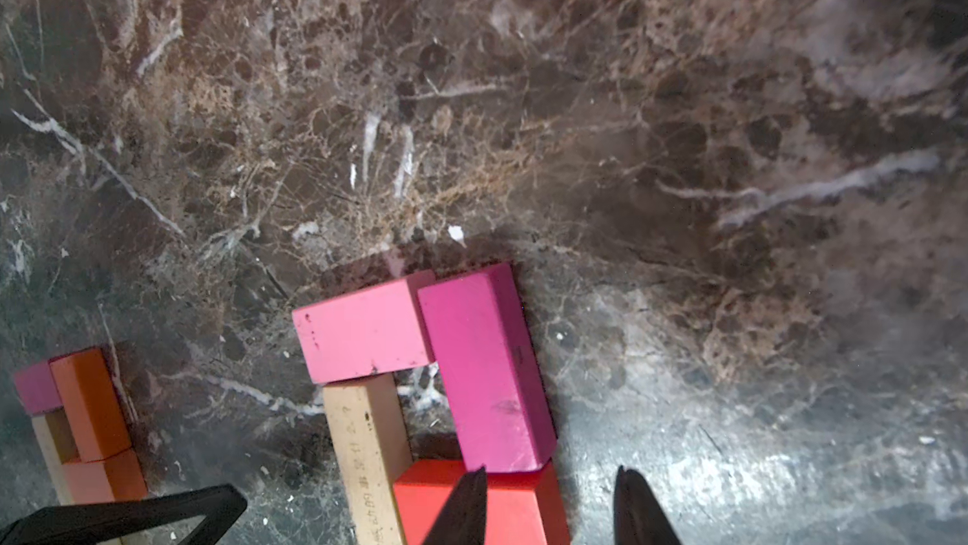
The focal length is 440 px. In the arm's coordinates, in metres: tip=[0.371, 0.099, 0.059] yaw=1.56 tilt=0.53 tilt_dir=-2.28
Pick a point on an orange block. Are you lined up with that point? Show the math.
Orange block: pixel (88, 414)
Where the gripper would land: (608, 396)
Gap right in the picture ≈ -0.310 m
Gap up in the picture ≈ -0.066 m
Picture right, in the arm's axes = (cos(yaw), sin(yaw)) = (cos(1.56), sin(1.56)) = (0.011, 1.000)
Picture up, in the arm's axes = (-sin(yaw), cos(yaw)) = (-1.000, 0.011)
Move = gap right × picture right + gap up × picture up = -0.310 × (0.011, 1.000) + (-0.066) × (-1.000, 0.011) = (0.063, -0.311) m
New position = tip + move = (0.371, 0.099) + (0.063, -0.311) = (0.434, -0.212) m
Length of the move = √(0.063² + (-0.311)²) = 0.317 m
Lined up (within 0.02 m)? 0.317 ≥ 0.02, so no
